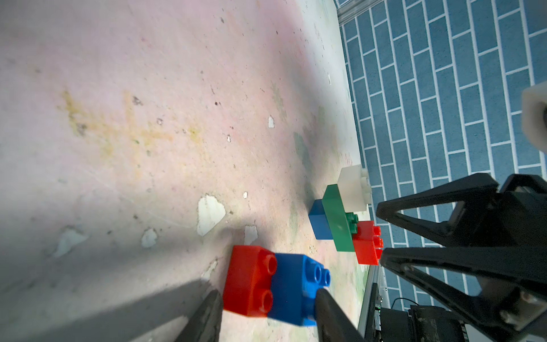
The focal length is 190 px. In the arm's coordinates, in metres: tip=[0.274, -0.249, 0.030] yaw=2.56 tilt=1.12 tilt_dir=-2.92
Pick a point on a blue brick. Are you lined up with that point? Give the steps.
Blue brick: at (293, 287)
Going straight down, the gripper lands at: (267, 291)
Offset right in the image ≈ 0.004 m
Offset up in the image ≈ 0.003 m
Image right, in the arm's axes = (cos(yaw), sin(yaw)) = (cos(2.56), sin(2.56)) = (-0.836, 0.549)
Image up, in the arm's axes = (-sin(yaw), cos(yaw)) = (-0.549, -0.836)
Move = offset right × image right + offset up × image up = 0.004 × (-0.836, 0.549) + 0.003 × (-0.549, -0.836) = (-0.005, 0.000) m
New position = tip + move = (0.274, -0.249) + (-0.005, 0.000) = (0.269, -0.249) m
Distance to move = √((-0.005)² + 0.000²) = 0.005 m
Lined up (within 0.02 m)? 0.005 < 0.02, so yes
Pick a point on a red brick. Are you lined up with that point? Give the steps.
Red brick: at (251, 281)
Going straight down, the gripper lands at: (267, 291)
Offset right in the image ≈ -0.010 m
Offset up in the image ≈ 0.006 m
Image right, in the arm's axes = (cos(yaw), sin(yaw)) = (cos(2.56), sin(2.56)) = (-0.836, 0.549)
Image up, in the arm's axes = (-sin(yaw), cos(yaw)) = (-0.549, -0.836)
Move = offset right × image right + offset up × image up = -0.010 × (-0.836, 0.549) + 0.006 × (-0.549, -0.836) = (0.005, -0.011) m
New position = tip + move = (0.274, -0.249) + (0.005, -0.011) = (0.279, -0.260) m
Distance to move = √(0.005² + (-0.011)²) = 0.012 m
Lined up (within 0.02 m)? 0.012 < 0.02, so yes
